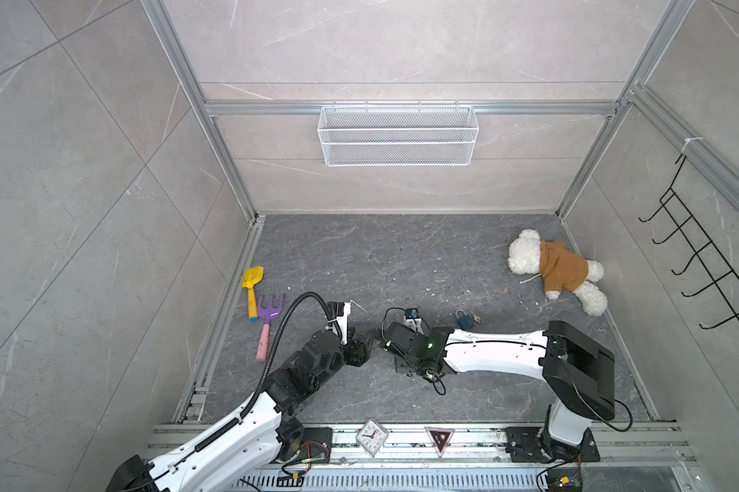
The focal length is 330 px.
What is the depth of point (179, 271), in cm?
85.8
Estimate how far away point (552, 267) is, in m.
0.98
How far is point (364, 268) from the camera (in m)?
1.08
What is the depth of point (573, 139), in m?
1.04
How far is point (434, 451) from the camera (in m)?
0.74
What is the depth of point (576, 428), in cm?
57.4
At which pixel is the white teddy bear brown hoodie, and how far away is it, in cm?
(560, 268), 97.8 cm
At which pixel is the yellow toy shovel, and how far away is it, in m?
(253, 276), 1.033 m
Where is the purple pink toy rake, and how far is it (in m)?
(272, 312), 0.957 m
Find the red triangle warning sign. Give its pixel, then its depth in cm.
(440, 437), 75.4 cm
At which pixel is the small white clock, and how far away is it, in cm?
(372, 437), 74.7 cm
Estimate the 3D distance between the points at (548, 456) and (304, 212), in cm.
104.5
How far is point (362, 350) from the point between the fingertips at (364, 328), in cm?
9.2
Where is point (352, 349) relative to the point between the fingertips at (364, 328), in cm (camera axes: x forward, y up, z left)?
-10.4, -1.8, 1.5
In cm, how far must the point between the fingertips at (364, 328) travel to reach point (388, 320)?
15.6
